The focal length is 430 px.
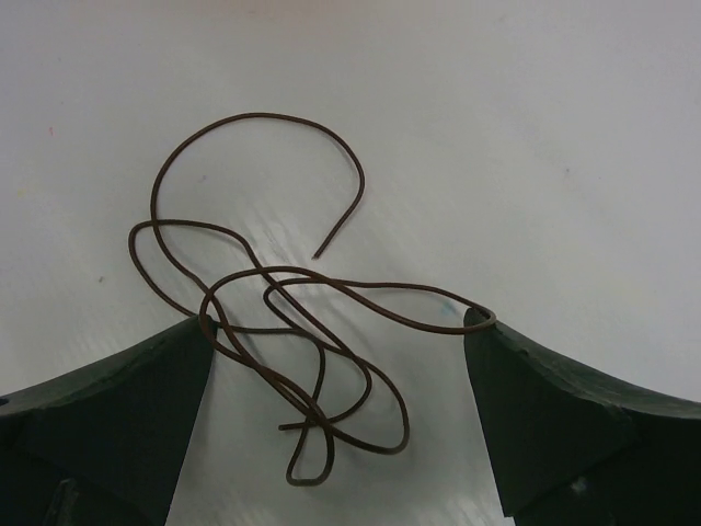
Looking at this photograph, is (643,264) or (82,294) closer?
(82,294)

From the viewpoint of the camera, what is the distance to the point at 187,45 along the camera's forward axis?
172 millimetres

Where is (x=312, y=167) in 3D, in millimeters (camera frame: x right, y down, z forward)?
(-15, -38, 167)

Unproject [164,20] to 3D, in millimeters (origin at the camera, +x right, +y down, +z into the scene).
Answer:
(-76, -100, 174)

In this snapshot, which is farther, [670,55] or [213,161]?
[670,55]

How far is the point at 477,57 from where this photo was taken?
18.3 cm

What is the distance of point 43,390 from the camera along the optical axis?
3.24 inches

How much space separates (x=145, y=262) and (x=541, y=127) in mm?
165

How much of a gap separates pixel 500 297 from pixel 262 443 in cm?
10.0

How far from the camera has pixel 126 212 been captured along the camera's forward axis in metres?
0.16

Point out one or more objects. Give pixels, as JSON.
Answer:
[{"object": "tangled brown cable", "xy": [296, 329]}]

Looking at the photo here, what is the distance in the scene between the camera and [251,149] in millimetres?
166

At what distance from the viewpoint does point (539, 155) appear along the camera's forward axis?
0.578 feet

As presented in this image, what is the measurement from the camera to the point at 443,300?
161mm

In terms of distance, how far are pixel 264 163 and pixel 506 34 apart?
120 mm

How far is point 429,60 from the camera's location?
18.0 centimetres

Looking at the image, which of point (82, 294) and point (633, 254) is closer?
point (82, 294)
